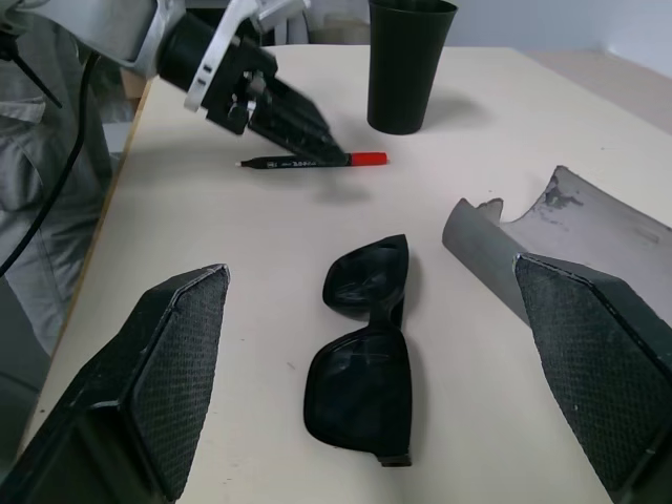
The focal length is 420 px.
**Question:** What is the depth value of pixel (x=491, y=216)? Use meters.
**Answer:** 0.295m

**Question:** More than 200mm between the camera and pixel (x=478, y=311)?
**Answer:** yes

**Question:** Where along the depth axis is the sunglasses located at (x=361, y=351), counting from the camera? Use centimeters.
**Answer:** 19.8cm

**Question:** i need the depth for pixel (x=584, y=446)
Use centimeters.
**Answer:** 7.4cm

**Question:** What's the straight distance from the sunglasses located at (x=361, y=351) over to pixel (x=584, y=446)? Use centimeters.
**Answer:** 12.8cm

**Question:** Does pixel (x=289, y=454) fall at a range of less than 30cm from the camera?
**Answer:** yes

